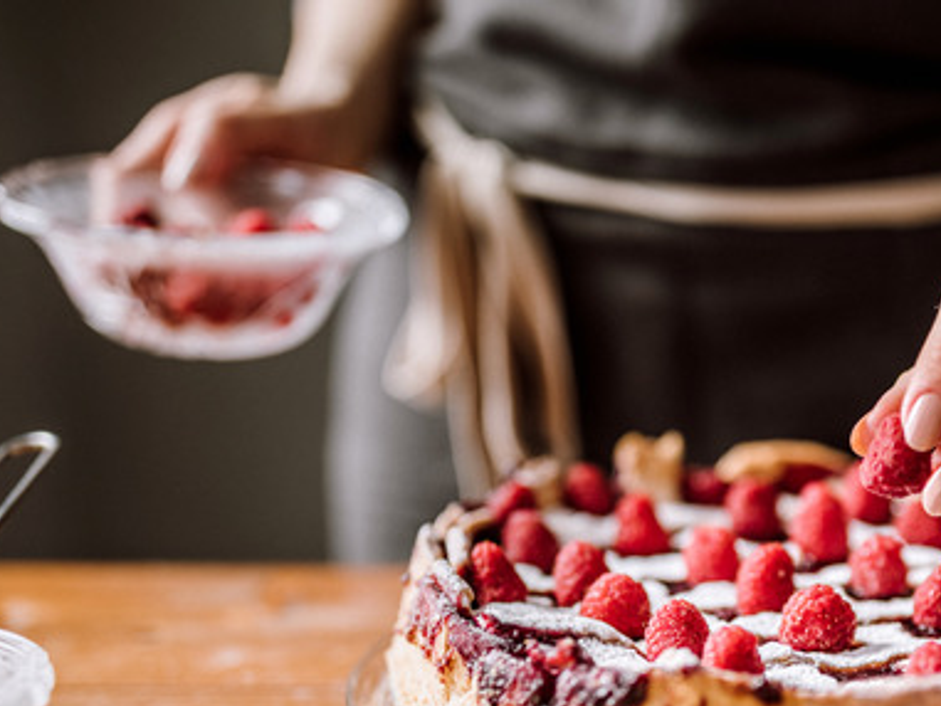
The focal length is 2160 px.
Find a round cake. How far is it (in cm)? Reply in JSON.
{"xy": [818, 645], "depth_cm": 65.1}
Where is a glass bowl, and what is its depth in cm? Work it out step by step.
Pixel: (203, 250)
Edges: (1, 220), (386, 245)
Span in the image = sqrt((386 - 1)^2 + (245 - 220)^2) = 386 px
Physical span ≈ 14.6 cm
Distance from the camera = focal length * physical span / span in the image = 2160 * 14.6 / 386 = 81.7 cm
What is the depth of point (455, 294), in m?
0.971
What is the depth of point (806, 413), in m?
0.996
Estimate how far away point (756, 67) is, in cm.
90.8
